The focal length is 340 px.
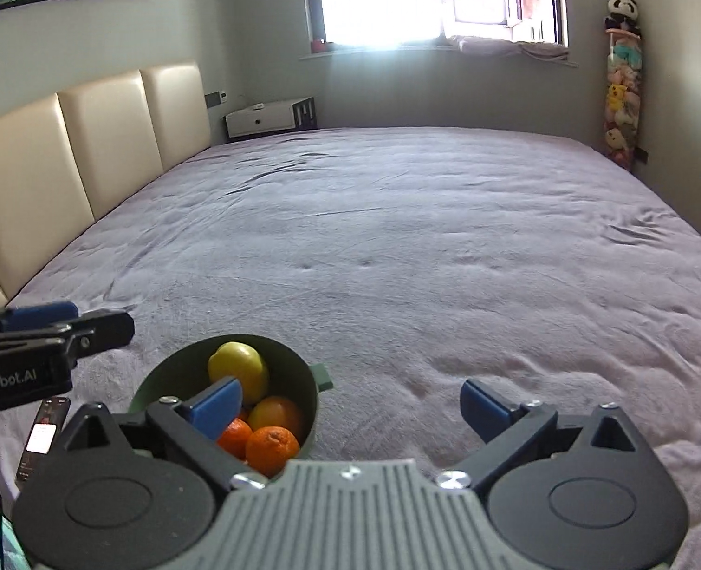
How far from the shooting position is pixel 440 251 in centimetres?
58.1

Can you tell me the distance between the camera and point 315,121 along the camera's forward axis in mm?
2142

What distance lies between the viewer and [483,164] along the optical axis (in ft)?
3.13

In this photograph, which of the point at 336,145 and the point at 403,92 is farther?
the point at 403,92

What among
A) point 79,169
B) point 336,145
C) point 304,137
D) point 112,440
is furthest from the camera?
point 304,137

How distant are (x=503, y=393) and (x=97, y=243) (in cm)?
107.7

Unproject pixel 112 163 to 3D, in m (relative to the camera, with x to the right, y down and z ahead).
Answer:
(-0.897, -0.468, 1.032)

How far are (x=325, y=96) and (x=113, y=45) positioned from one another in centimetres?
139.7

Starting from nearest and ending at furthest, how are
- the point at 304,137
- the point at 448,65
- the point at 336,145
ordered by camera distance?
1. the point at 336,145
2. the point at 304,137
3. the point at 448,65

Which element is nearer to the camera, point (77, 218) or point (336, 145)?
point (77, 218)

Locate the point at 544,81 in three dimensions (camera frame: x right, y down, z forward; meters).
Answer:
(1.233, -1.315, 1.697)

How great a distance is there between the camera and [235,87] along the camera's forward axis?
6.487ft

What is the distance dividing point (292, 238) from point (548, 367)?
50.9cm

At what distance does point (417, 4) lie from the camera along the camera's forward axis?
5.731 ft

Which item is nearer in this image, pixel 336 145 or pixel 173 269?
pixel 173 269

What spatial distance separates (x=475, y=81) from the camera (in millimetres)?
1810

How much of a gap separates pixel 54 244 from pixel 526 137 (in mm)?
1832

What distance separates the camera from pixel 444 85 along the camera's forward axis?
6.130 feet

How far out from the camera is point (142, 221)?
0.91 meters

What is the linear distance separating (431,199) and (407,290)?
0.35 meters

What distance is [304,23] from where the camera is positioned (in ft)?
5.94

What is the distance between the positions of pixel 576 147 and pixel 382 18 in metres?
1.56

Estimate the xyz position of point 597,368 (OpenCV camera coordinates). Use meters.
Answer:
(0.299, 0.097, 0.334)
